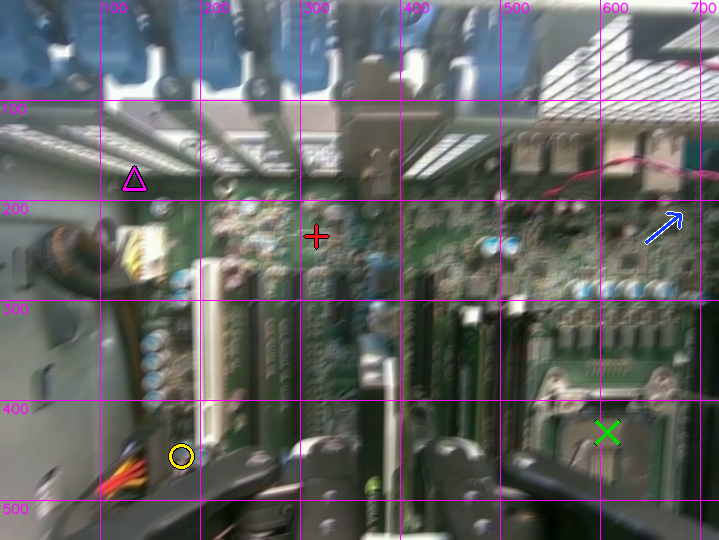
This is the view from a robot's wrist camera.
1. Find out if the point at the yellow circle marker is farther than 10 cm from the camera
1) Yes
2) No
1
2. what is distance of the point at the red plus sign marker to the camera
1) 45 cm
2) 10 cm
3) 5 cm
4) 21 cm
4
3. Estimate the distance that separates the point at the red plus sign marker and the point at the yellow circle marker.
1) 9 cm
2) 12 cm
2
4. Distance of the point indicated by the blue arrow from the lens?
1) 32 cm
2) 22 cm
2
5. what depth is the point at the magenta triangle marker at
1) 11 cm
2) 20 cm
2
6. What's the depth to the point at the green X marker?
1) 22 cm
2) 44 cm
1
